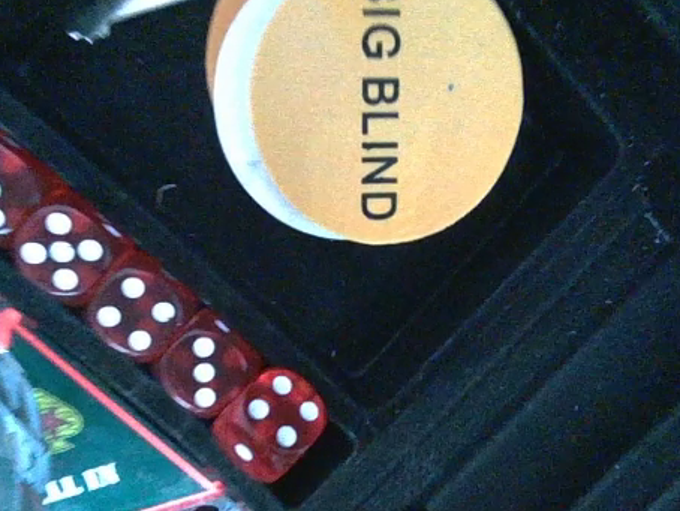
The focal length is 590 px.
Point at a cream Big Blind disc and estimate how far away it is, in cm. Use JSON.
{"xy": [367, 87], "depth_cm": 9.9}
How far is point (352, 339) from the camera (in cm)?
12.8
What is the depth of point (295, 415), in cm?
11.3
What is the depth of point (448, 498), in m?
0.14
